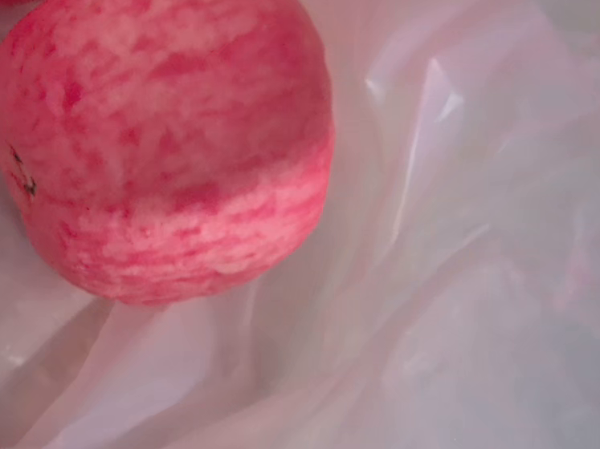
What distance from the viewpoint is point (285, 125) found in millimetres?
122

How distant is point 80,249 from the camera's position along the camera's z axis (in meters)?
0.109

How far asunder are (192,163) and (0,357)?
2.48 inches

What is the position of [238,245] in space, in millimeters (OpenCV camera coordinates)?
(-14, 5, 121)

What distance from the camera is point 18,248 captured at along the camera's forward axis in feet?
0.401

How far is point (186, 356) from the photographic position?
152 mm

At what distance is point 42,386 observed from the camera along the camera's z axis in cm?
11.9

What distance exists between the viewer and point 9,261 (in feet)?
0.394

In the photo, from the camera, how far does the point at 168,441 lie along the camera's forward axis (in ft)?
0.472

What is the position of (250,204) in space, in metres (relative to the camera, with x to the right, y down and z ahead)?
(-0.011, -0.004, 0.117)

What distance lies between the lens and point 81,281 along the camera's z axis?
4.54 inches

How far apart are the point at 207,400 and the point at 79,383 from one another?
4.2 cm

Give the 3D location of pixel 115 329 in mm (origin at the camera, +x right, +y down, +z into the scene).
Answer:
(-48, 27, 136)

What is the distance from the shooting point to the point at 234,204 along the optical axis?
115mm
